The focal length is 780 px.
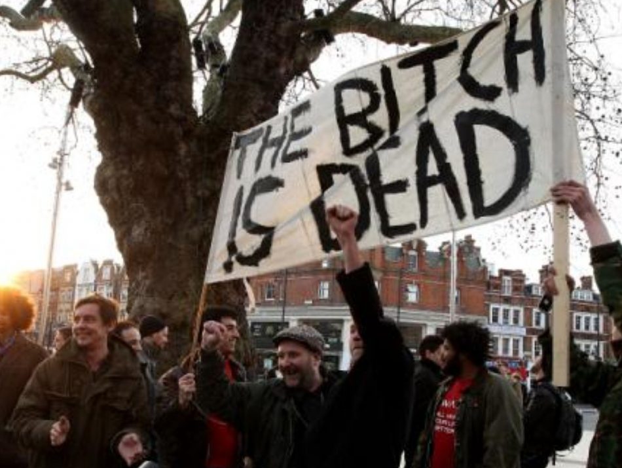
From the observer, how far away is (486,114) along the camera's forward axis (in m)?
3.85

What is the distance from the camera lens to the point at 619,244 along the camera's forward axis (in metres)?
2.77

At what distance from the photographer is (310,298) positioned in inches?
2446

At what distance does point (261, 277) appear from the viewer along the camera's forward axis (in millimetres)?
66625

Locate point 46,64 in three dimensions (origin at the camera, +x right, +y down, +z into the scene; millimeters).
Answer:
(-4487, -2873, 13200)

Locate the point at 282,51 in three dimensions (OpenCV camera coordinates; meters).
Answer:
(-0.30, -1.94, 8.28)

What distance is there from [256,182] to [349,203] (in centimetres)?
68

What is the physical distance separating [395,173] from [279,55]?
4582 millimetres

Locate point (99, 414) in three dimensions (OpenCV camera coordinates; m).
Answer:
(-1.09, 0.93, 4.00)

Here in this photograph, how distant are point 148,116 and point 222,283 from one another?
1.79 metres

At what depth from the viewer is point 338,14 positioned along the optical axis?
8.03 meters

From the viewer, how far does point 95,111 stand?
791 centimetres

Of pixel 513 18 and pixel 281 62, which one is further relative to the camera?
pixel 281 62

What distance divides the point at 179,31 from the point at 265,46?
35.2 inches

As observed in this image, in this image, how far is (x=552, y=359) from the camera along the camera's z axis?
3.10m

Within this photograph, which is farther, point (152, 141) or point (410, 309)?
point (410, 309)

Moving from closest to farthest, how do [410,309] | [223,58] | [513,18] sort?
[513,18], [223,58], [410,309]

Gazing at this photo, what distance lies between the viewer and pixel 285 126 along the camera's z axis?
460 centimetres

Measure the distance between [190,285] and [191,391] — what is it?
3.75 metres

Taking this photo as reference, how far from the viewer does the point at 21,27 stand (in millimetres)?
11063

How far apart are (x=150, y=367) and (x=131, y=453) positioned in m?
1.65

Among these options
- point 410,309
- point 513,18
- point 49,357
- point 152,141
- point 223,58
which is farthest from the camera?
point 410,309

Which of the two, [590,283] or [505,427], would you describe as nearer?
[505,427]
